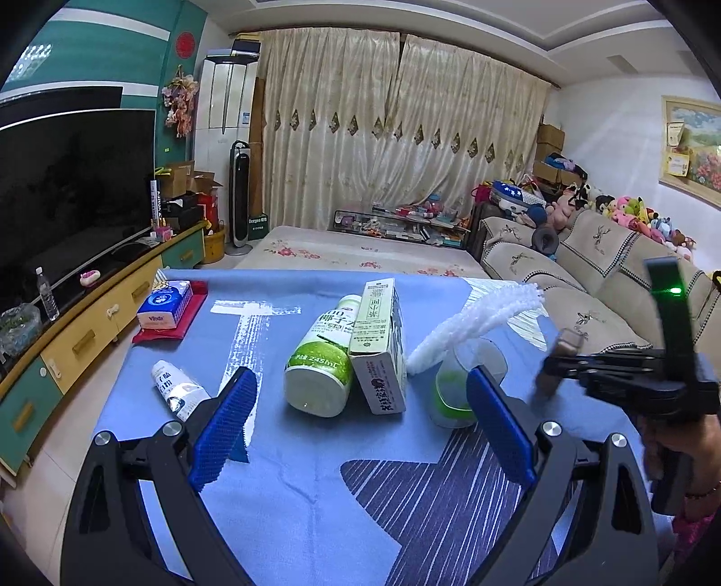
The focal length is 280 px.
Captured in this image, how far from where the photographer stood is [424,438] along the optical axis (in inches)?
8.03

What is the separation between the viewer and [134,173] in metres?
1.166

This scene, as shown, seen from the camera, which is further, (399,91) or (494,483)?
(399,91)

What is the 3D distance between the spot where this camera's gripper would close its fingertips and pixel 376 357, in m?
0.059

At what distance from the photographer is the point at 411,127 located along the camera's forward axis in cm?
227.9

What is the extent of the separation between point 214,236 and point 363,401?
2115 mm

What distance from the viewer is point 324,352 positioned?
0.202 metres

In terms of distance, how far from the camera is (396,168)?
2.517 meters

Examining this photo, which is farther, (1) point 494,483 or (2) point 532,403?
(2) point 532,403

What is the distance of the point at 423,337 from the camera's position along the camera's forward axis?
1.058 ft

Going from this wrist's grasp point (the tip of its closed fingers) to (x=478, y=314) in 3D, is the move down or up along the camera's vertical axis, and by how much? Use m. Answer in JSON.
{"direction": "up", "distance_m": 0.024}

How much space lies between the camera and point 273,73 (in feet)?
6.433

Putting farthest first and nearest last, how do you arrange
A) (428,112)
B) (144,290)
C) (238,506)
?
(428,112)
(144,290)
(238,506)

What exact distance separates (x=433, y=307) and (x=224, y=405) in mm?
333

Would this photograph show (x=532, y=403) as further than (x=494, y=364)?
Yes

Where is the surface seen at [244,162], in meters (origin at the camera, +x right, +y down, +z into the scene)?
(-0.917, -1.092, 1.918)

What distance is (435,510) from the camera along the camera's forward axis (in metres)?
0.147

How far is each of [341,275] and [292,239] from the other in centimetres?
190.4

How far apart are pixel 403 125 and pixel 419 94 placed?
0.376 m

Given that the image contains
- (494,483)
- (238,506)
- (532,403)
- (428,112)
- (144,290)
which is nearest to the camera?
(238,506)

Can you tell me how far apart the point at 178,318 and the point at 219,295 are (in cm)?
7.5

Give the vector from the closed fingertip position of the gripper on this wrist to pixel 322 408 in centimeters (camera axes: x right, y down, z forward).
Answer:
(-2.7, 5.0, 6.8)

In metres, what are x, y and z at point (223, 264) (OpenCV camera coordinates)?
(-1.063, -0.258, 1.998)

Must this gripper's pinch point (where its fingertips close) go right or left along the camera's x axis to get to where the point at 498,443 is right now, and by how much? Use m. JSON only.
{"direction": "right", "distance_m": 0.046}

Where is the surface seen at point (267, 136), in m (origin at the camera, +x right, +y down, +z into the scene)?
(-0.895, -1.583, 2.295)

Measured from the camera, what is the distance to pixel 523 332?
13.94 inches

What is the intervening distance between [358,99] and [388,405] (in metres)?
2.766
